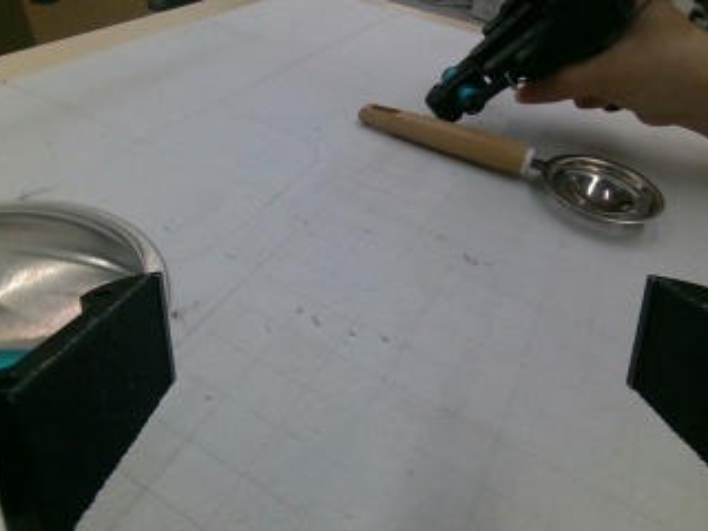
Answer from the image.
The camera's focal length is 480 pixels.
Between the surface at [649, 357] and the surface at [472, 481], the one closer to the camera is the surface at [649, 357].
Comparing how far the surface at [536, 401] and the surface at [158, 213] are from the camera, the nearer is the surface at [536, 401].
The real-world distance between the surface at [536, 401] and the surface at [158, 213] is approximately 206 millimetres.
